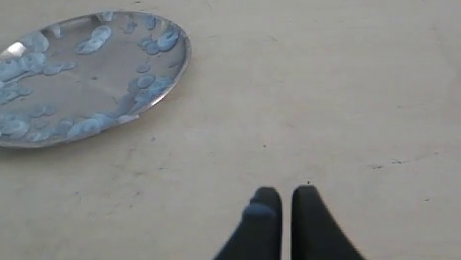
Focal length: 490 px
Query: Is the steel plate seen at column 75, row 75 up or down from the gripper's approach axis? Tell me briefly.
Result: Move down.
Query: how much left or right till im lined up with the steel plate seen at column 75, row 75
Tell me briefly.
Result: Just about 20.4 centimeters left.
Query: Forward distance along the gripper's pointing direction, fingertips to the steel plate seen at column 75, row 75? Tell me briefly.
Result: 34.8 centimeters forward.
